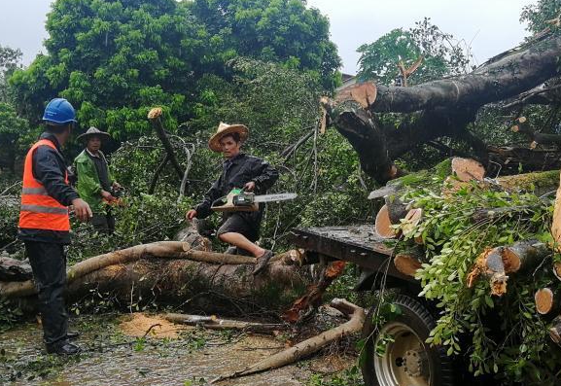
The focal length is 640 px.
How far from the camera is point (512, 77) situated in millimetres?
8033

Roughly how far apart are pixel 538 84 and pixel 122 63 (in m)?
13.9

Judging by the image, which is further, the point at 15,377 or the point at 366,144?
the point at 366,144

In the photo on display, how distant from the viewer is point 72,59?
20437 mm

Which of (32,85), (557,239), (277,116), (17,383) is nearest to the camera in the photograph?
(557,239)

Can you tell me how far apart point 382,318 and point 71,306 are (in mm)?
4164

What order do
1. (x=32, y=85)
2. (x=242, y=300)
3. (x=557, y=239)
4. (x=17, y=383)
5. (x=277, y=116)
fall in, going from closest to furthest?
(x=557, y=239) < (x=17, y=383) < (x=242, y=300) < (x=277, y=116) < (x=32, y=85)

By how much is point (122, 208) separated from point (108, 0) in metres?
15.1

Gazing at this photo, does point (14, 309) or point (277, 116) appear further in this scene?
point (277, 116)

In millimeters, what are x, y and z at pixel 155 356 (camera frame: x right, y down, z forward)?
(-1019, 1331, 5214)

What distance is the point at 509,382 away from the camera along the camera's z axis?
3029 mm

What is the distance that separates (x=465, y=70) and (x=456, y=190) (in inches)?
235

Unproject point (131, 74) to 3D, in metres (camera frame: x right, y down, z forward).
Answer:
(-4.41, -3.52, 19.30)

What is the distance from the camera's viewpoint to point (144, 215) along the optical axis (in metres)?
7.89

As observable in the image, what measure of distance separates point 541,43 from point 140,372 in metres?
6.42

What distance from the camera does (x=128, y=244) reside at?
770 centimetres

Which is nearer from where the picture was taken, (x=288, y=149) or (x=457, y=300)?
(x=457, y=300)

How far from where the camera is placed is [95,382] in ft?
14.9

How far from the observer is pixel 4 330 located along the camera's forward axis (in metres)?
6.12

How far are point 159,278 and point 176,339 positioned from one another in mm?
986

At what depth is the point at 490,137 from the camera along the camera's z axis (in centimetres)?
865

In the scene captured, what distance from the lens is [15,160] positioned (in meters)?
28.0

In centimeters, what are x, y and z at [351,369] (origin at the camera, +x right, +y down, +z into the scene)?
(51, 128, 458)
